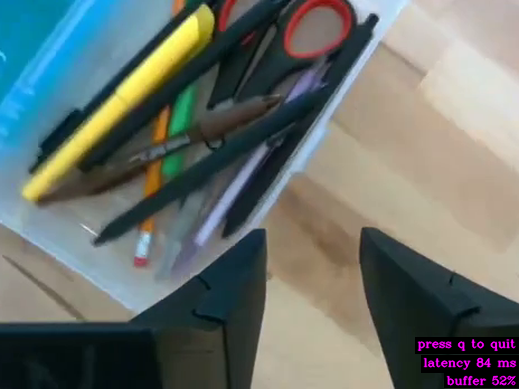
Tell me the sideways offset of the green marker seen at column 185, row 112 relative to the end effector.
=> From here, 6.5 cm to the left.
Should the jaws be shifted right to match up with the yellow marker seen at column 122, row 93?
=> nope
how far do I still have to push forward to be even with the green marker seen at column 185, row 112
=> About 10.0 cm, forward only.
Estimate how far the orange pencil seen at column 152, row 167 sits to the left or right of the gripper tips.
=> Close to 8.3 cm to the left.
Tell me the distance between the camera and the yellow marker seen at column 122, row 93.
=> 18.5 cm from the camera.
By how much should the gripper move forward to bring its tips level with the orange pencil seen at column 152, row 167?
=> About 9.1 cm, forward only.
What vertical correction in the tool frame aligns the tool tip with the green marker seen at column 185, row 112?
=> About 2.5 cm up.
